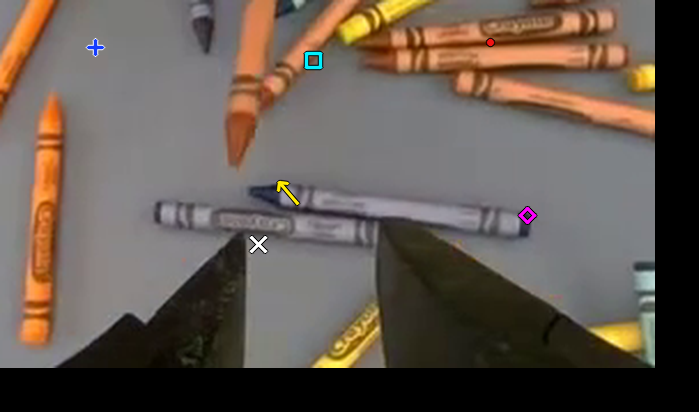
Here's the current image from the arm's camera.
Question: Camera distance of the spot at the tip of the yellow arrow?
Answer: 26.1 centimetres.

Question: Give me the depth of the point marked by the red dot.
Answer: 27.4 centimetres.

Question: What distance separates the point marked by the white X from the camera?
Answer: 25.5 centimetres.

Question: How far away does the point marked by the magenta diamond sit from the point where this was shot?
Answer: 25.3 centimetres.

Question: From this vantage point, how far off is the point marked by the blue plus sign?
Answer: 27.8 centimetres.

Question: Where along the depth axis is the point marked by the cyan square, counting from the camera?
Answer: 27.5 centimetres.

